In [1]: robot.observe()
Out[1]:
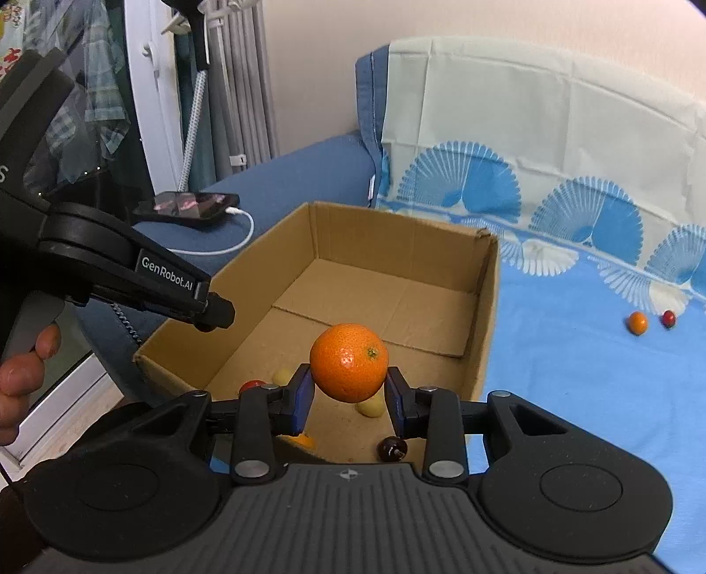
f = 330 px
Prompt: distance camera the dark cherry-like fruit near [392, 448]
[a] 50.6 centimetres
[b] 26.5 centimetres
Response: b

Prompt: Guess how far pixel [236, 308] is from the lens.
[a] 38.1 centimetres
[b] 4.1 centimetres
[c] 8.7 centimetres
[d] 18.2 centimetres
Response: a

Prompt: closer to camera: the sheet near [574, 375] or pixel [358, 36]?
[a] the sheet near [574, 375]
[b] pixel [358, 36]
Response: a

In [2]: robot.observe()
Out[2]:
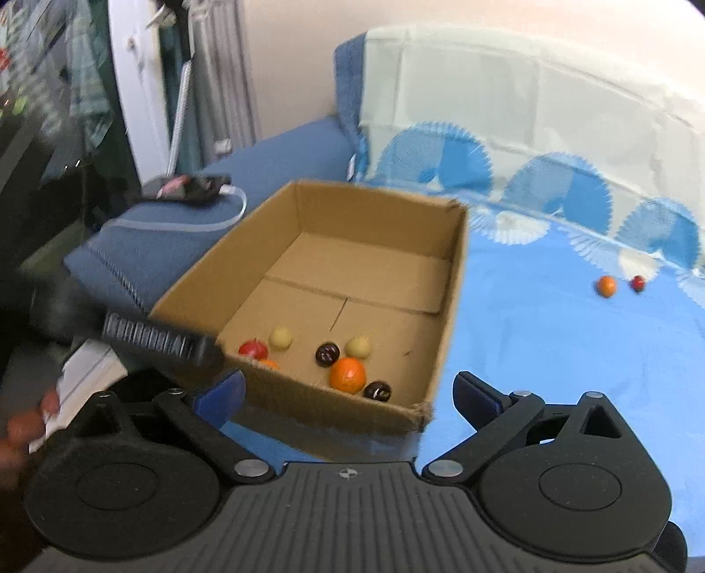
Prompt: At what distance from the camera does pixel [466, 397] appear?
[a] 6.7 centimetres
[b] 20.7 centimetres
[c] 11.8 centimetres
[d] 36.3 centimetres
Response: c

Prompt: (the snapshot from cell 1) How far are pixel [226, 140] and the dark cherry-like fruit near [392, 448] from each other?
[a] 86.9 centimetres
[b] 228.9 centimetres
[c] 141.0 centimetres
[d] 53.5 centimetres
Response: a

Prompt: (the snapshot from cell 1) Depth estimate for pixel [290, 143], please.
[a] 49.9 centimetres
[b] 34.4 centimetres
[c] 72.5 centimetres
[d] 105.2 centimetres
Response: d

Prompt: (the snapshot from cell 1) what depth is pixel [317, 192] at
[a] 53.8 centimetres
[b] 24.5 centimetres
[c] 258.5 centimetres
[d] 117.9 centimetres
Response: a

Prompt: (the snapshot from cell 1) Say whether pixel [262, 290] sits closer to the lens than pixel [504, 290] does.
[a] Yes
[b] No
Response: a

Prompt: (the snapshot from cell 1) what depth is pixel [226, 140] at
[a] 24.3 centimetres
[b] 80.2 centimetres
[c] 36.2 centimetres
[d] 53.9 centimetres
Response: b

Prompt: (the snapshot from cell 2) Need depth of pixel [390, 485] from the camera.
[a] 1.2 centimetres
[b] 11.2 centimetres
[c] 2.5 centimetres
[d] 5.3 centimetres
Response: d

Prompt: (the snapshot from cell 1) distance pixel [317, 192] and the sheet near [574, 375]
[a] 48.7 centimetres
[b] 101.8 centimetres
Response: a

